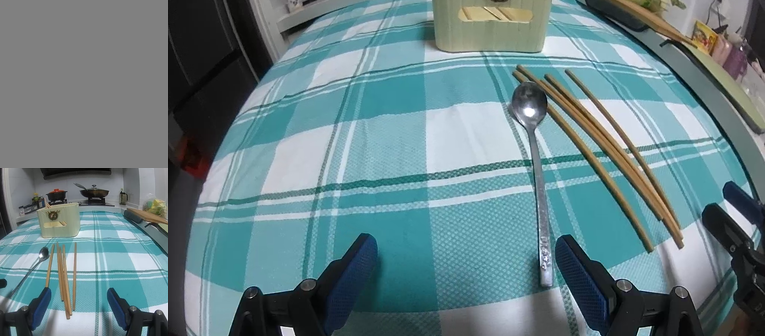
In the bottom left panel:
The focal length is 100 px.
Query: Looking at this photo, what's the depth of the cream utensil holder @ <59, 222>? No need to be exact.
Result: 14 inches
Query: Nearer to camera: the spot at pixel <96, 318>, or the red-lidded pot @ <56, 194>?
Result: the spot at pixel <96, 318>
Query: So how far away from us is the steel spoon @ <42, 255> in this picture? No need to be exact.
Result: 10 inches
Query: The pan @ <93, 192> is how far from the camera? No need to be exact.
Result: 33 inches
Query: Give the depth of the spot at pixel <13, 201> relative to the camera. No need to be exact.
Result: 28 inches
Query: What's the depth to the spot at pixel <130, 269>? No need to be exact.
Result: 8 inches
